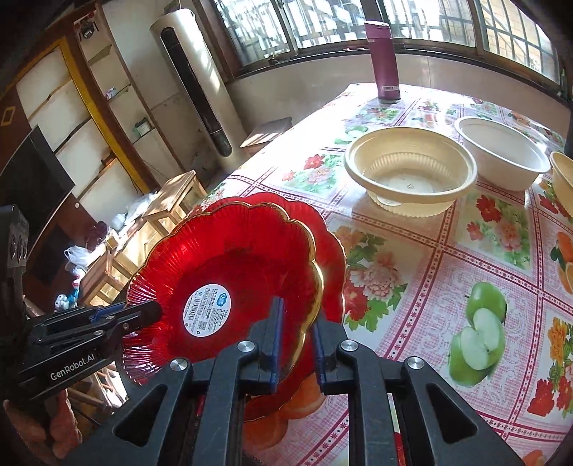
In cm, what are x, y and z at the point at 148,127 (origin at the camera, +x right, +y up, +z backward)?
(-118.3, 98.1, -131.6)

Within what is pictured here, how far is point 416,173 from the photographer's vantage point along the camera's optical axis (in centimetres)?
22.9

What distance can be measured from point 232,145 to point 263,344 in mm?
1937

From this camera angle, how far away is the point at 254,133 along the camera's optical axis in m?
1.29

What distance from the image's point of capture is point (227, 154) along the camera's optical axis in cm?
175.7

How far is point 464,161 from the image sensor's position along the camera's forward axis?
16.6 centimetres

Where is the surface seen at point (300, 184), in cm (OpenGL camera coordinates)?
(1.0, 8.1, -27.8)

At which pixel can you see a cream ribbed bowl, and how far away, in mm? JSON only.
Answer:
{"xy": [408, 172], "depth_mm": 234}

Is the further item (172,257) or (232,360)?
(172,257)

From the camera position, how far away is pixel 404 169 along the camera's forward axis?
240 mm

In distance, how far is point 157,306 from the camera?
0.14 meters

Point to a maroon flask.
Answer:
(385, 60)

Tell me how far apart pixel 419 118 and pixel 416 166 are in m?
0.20

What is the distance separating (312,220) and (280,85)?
1666 millimetres

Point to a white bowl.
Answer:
(501, 158)

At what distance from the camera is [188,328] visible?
141 millimetres

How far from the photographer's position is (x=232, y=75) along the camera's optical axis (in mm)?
1452

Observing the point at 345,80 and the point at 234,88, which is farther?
the point at 234,88

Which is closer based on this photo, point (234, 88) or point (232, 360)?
point (232, 360)

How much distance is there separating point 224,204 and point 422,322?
0.593ft
